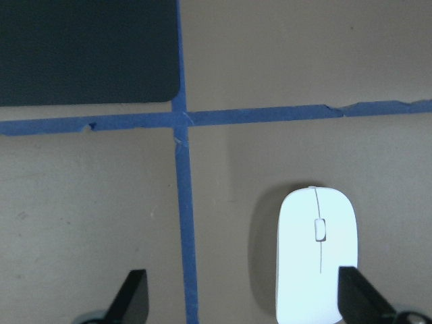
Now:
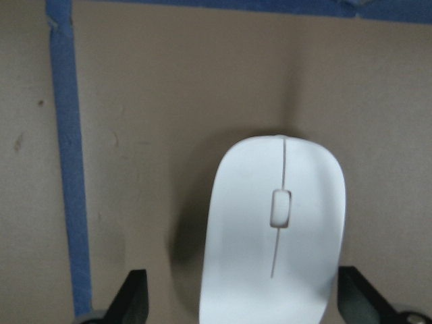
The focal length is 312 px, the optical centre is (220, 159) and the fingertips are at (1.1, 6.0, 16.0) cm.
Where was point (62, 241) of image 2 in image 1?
[179, 271]
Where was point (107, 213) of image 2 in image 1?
[208, 248]
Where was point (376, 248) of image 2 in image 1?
[378, 249]
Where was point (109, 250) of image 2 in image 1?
[210, 274]
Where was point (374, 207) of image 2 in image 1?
[372, 222]
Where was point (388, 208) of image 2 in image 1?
[381, 221]
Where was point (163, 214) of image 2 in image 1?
[244, 245]
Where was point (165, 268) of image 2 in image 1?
[246, 283]
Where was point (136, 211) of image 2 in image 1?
[226, 245]
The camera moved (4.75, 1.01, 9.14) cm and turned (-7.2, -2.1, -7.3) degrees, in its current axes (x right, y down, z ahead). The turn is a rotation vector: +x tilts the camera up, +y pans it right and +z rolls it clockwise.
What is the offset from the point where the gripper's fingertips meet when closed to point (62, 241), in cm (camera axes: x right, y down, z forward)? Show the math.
Same point in image 1: (179, 271)
Lens distortion: small
Corrected for the turn = (179, 271) rotated by (7.2, 2.1, 7.3) degrees = (181, 223)
Shift in x = 181 - 62 = 119 px
Pixels from centre = 181 - 220 = -39 px
Depth = (focal length * move right - pixels from centre * move ahead) / shift = (312 * 4.75 - (-39) * 9.14) / 119 = (1482 - (-356.46)) / 119 = 1838.46 / 119 = 15.4 cm
Right of the camera = (x - centre x) * depth / focal length = (62 - 220) * 15.4 / 312 = -7.8 cm
Down from the camera = (y - centre y) * depth / focal length = (241 - 159) * 15.4 / 312 = 4.0 cm
From the fingertips = (right, down, depth) - fingertips = (-7.8, 4.0, 15.4) - (1.1, 6.0, 16.0) = (-8.9, -2.0, -0.6) cm
Would the fingertips close on that exact spot? no
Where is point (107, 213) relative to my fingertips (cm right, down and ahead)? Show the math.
Same point in image 1: (208, 248)
Lens distortion: small
Corrected for the turn = (208, 248) rotated by (7.2, 2.1, 7.3) degrees = (211, 205)
Shift in x = 211 - 107 = 104 px
Pixels from centre = 211 - 220 = -9 px
Depth = (focal length * move right - pixels from centre * move ahead) / shift = (312 * 4.75 - (-9) * 9.14) / 104 = (1482 - (-82.26)) / 104 = 1564.26 / 104 = 15.0 cm
Right of the camera = (x - centre x) * depth / focal length = (107 - 220) * 15.0 / 312 = -5.4 cm
Down from the camera = (y - centre y) * depth / focal length = (213 - 159) * 15.0 / 312 = 2.6 cm
From the fingertips = (right, down, depth) - fingertips = (-5.4, 2.6, 15.0) - (1.1, 6.0, 16.0) = (-6.5, -3.4, -1.0) cm
Would the fingertips close on that exact spot? no
